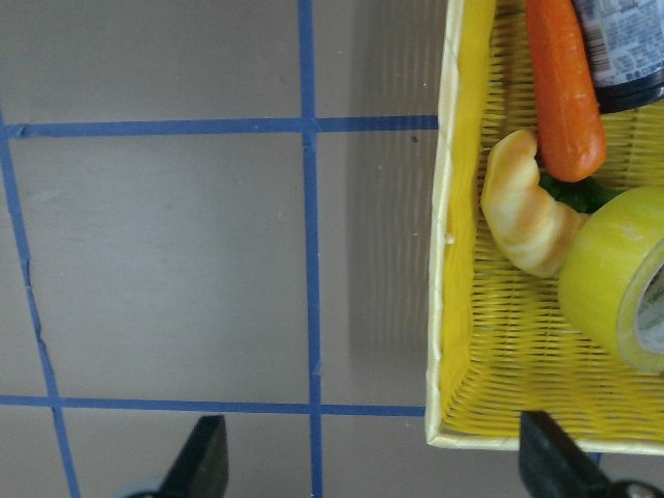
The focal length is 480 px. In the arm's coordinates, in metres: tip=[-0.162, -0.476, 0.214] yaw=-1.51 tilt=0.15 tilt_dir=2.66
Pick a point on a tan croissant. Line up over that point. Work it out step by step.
Tan croissant: at (529, 206)
Where the gripper would land: (372, 254)
Offset right in the image ≈ 0.104 m
Offset up in the image ≈ 0.043 m
Image right, in the arm's axes = (cos(yaw), sin(yaw)) = (cos(-1.51), sin(-1.51)) = (0.061, -0.998)
Image up, in the arm's axes = (-sin(yaw), cos(yaw)) = (0.998, 0.061)
Move = offset right × image right + offset up × image up = 0.104 × (0.061, -0.998) + 0.043 × (0.998, 0.061) = (0.049, -0.101) m
Goal = tip + move = (-0.162, -0.476) + (0.049, -0.101) = (-0.113, -0.577) m
Length of the move = √(0.049² + (-0.101)²) = 0.112 m
Lined up before moving (within 0.02 m)? 0.112 ≥ 0.02, so no
